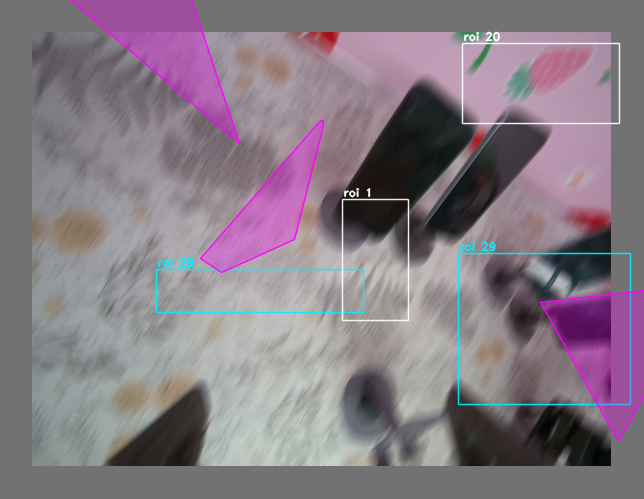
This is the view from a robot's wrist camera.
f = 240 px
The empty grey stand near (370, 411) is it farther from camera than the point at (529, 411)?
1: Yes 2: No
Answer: 2
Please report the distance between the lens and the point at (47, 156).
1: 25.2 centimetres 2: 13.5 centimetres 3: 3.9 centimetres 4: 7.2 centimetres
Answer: 1
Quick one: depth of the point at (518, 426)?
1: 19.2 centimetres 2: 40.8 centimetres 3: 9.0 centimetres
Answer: 2
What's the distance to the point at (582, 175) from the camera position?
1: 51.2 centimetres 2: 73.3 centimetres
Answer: 1
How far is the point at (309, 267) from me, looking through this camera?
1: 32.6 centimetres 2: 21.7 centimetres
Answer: 1
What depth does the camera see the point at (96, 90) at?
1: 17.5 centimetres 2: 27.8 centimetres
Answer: 2
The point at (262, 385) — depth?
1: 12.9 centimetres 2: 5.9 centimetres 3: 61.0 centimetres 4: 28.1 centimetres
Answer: 4
